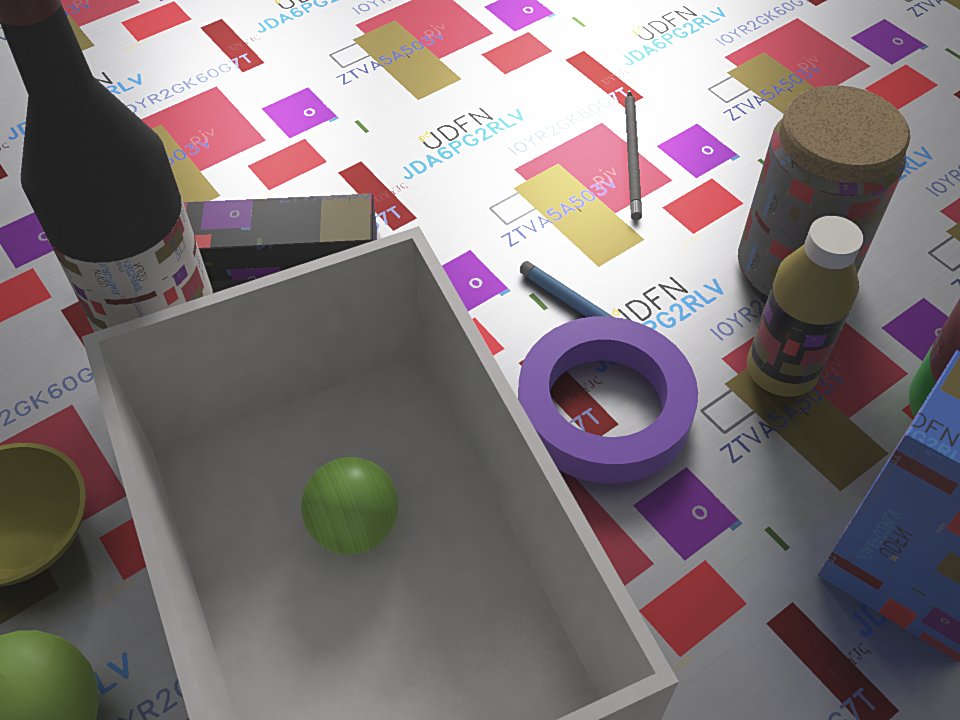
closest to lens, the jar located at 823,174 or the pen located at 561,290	the jar
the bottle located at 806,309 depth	0.613 m
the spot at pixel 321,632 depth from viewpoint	0.586 m
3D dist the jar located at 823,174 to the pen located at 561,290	0.192 m
